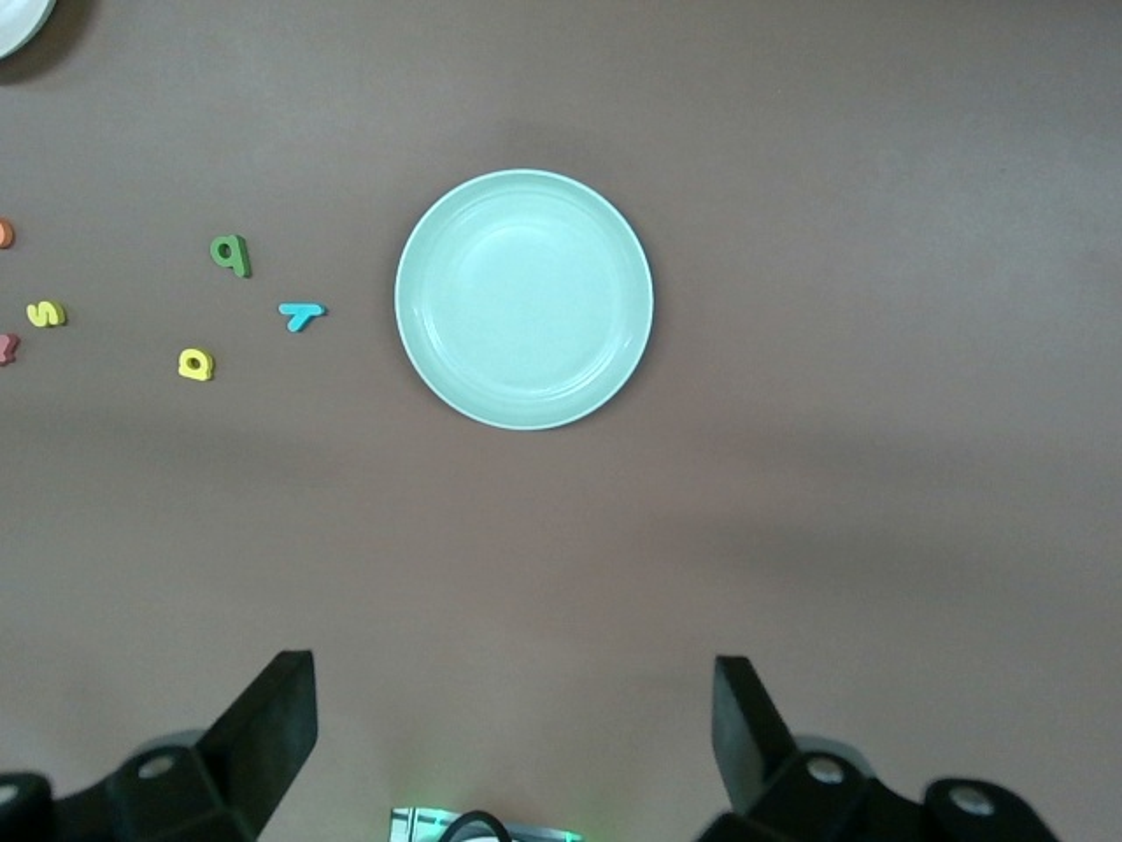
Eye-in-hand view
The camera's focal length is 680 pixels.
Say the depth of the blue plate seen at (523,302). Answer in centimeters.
Around 54 cm.

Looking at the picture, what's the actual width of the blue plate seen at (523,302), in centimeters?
My estimate is 20 cm.

